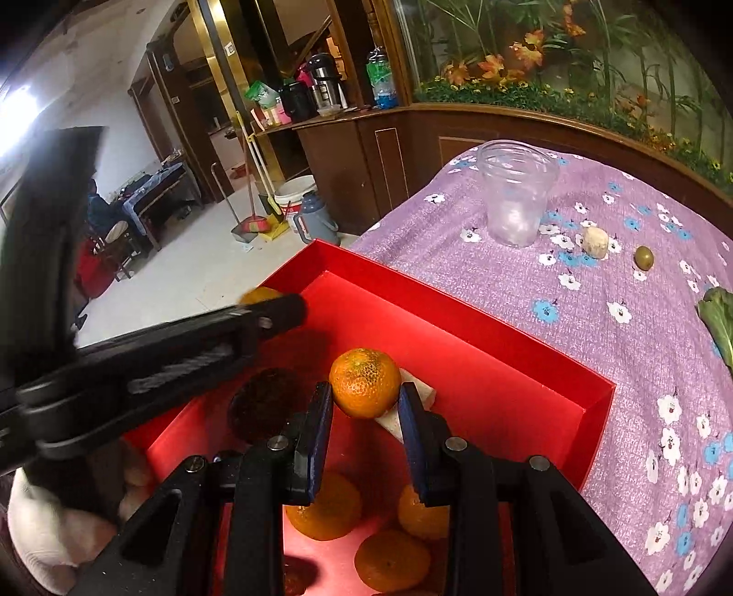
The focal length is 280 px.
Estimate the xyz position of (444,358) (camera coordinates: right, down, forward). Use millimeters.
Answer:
(52, 26, 171)

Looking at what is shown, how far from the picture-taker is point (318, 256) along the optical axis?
226 mm

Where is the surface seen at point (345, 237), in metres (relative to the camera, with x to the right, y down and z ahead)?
(-0.104, -0.484, 1.686)

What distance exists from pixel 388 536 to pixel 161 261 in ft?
10.39

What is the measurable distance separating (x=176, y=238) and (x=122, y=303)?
99.6 centimetres

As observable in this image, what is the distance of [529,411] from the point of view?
5.41 inches

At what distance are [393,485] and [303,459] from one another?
0.08 m

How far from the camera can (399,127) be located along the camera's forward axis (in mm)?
1089

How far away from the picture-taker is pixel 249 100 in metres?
1.29

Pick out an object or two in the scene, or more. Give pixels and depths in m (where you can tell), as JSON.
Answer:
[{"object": "small green fruit", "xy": [644, 258]}, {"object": "tray", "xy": [459, 321], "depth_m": 0.166}, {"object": "orange", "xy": [364, 383], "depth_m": 0.111}, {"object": "dark fruit", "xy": [265, 403], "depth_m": 0.150}, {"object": "clear plastic cup", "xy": [517, 197]}, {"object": "white cube", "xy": [423, 394]}]

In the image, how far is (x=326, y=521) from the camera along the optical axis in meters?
0.10

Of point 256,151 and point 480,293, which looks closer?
point 480,293

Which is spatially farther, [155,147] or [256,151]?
[155,147]

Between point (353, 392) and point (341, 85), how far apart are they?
1668mm

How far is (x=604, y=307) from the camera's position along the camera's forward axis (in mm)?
167

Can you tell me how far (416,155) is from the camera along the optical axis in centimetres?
119.2

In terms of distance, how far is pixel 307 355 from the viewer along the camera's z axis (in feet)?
0.63

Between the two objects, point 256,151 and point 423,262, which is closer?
point 423,262
